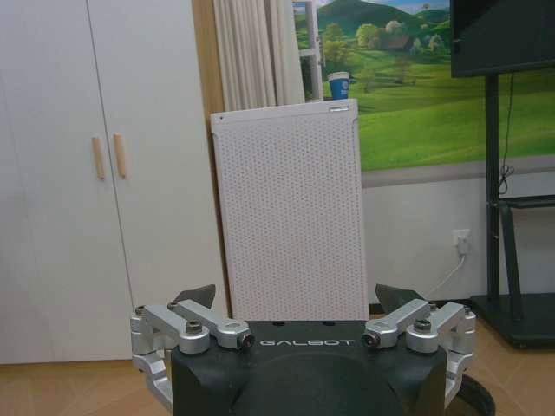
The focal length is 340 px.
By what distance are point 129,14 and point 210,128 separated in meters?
0.491

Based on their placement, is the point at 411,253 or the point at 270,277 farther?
the point at 411,253

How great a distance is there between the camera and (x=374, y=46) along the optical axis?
5.317ft

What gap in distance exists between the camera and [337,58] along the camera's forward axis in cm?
164.2

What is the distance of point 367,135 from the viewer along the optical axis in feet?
5.522

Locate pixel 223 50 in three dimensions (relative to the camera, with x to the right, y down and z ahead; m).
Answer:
(-0.254, -0.742, 1.541)

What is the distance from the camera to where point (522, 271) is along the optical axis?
67.40 inches

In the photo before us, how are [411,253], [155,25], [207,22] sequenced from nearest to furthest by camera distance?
[155,25] < [207,22] < [411,253]

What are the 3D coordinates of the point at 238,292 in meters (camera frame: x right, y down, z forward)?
(-0.159, 0.311, 1.352)

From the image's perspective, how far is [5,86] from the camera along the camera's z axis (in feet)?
4.199

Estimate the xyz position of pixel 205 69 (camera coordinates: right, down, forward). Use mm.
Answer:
(-283, -552, 1299)

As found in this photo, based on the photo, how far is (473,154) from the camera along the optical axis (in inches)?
65.09

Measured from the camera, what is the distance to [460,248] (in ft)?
5.595

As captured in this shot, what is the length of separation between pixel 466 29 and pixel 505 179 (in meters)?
0.725

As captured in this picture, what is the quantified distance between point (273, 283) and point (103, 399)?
784 millimetres

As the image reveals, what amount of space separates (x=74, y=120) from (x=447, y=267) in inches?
71.60

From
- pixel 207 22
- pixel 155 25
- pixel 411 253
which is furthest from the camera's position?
pixel 411 253

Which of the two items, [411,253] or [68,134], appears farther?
[411,253]

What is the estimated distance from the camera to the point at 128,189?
1310 mm

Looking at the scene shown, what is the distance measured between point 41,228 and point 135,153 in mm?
506

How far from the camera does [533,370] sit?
124.7 cm

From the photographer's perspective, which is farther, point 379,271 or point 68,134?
point 379,271

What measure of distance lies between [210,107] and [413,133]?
38.60 inches
